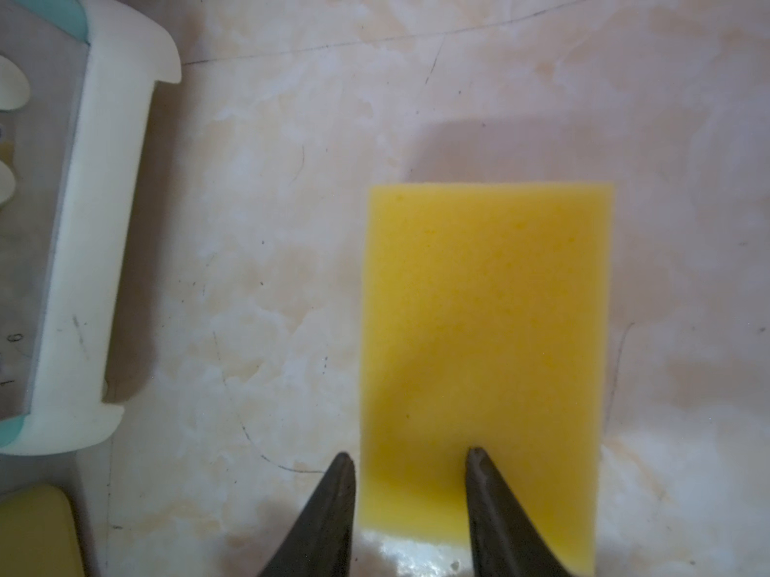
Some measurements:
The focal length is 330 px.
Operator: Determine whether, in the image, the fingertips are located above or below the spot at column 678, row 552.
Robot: Above
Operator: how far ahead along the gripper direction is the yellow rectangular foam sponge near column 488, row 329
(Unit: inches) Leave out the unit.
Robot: 1.0
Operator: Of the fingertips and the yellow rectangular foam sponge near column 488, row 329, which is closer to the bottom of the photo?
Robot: The fingertips
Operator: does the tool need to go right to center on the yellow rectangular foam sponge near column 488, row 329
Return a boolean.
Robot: True
